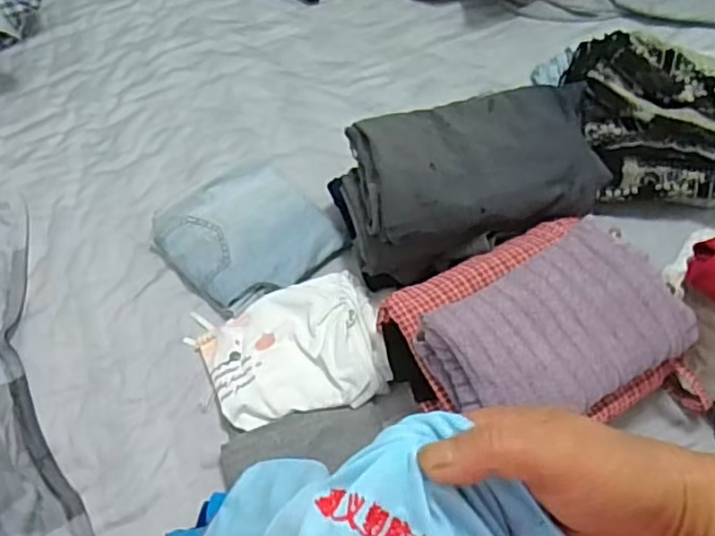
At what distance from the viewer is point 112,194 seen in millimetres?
955

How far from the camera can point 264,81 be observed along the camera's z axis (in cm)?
105.8

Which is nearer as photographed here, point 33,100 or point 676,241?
point 676,241

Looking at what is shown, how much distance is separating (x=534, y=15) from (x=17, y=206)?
83.3cm

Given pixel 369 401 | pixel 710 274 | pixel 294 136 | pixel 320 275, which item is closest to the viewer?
pixel 710 274

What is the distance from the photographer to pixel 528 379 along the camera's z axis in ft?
2.077

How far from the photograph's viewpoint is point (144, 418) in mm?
788

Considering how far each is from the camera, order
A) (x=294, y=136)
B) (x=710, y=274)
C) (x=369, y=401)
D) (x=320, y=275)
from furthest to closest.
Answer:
(x=294, y=136)
(x=320, y=275)
(x=369, y=401)
(x=710, y=274)

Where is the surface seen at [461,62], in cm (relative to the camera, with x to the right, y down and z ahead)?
(15.9, -31.4, 104.6)

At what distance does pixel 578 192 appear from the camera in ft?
2.576

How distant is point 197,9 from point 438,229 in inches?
26.07

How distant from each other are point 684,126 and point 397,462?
72.6 cm

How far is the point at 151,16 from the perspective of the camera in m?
1.144

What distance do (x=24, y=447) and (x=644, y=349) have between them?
2.207 ft

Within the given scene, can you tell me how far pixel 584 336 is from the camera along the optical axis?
663 mm

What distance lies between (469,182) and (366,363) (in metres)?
0.231

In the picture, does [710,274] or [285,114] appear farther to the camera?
[285,114]

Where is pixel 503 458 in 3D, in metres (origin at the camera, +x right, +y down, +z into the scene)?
(0.055, 0.072, 0.258)

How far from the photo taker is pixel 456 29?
109.3 centimetres

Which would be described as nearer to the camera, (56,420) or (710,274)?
(710,274)

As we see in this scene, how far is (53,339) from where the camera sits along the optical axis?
84.1 cm

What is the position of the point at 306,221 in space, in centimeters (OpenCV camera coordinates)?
(-6.6, -6.0, 88.8)

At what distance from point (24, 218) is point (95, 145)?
0.479ft
